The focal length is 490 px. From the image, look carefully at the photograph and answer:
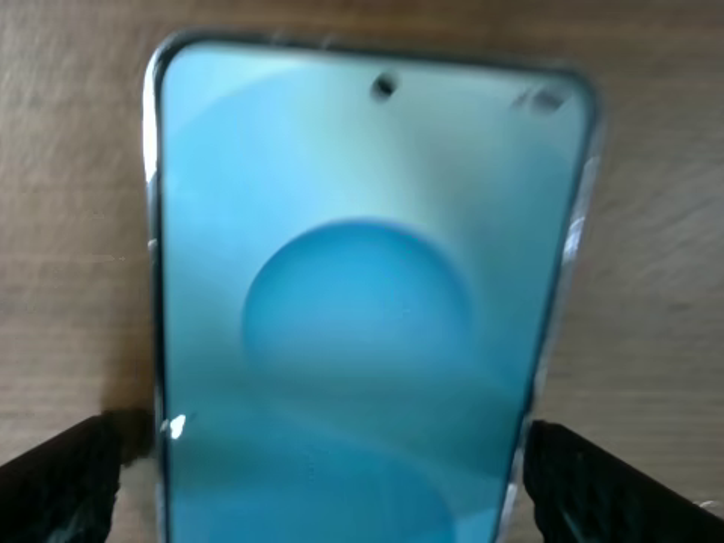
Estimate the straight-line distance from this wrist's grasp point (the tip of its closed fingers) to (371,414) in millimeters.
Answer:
11

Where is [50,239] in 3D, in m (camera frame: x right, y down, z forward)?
(-0.055, -0.006, 0.082)

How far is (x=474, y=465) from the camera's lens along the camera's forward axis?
0.334 feet

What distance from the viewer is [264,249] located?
3.31 inches

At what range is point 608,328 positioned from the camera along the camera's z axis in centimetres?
10.3

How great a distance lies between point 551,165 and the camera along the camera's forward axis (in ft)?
0.29

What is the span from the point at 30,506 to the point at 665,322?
0.12 meters

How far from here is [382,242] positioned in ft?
0.28

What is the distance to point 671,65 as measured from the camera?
89mm

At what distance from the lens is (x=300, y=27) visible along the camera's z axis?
79 millimetres

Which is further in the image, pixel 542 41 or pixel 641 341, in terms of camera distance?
pixel 641 341

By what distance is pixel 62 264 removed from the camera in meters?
0.08

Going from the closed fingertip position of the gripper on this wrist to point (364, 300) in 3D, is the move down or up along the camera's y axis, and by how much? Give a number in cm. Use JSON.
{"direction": "up", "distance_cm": 2.9}

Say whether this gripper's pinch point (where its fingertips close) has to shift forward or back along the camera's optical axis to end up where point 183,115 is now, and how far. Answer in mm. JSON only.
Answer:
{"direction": "back", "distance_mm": 18}

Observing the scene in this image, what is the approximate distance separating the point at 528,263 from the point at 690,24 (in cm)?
4.9

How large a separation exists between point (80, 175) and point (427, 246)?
0.200 feet

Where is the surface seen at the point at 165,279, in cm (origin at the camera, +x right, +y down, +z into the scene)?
(-3.5, 0.1, 8.4)

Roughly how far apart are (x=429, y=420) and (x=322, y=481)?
25 mm

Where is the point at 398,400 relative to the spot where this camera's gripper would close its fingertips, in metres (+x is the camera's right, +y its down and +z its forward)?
(0.014, -0.009, 0.000)

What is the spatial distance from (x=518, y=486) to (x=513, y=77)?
84 mm

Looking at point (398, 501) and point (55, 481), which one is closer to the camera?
point (55, 481)

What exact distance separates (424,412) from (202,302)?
47 millimetres

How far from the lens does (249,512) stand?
0.10 metres

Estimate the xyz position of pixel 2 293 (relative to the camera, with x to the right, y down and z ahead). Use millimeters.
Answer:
(-65, 4, 84)

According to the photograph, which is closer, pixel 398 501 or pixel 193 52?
pixel 193 52
